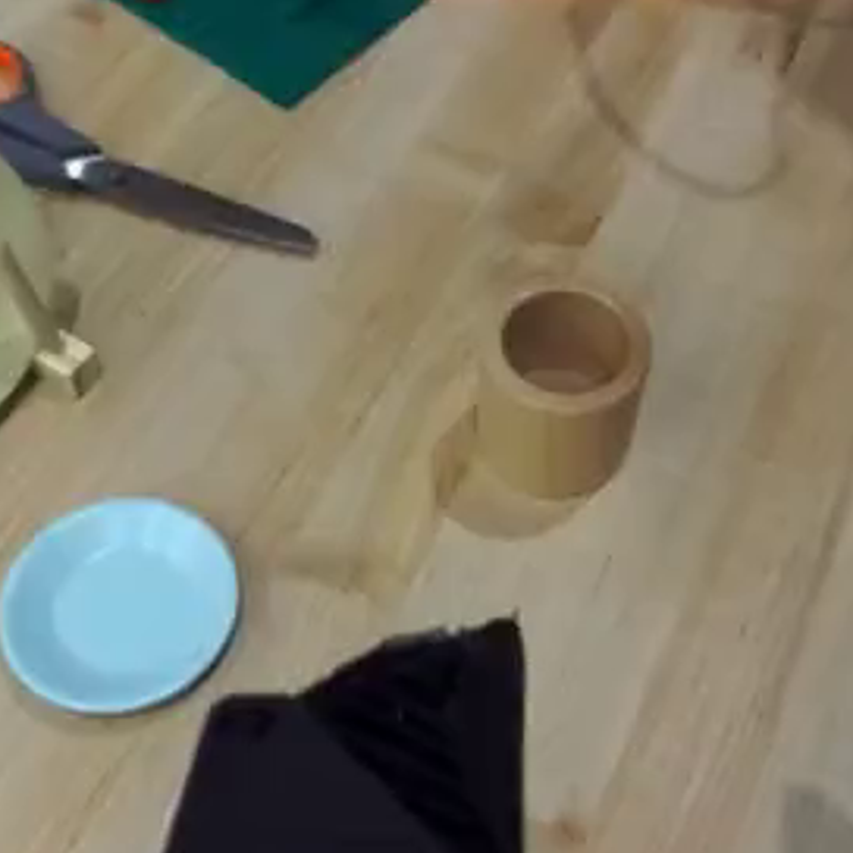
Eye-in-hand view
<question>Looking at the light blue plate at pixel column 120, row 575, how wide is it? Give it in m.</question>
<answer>0.078</answer>
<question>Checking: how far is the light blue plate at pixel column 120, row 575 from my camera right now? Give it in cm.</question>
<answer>39.6</answer>
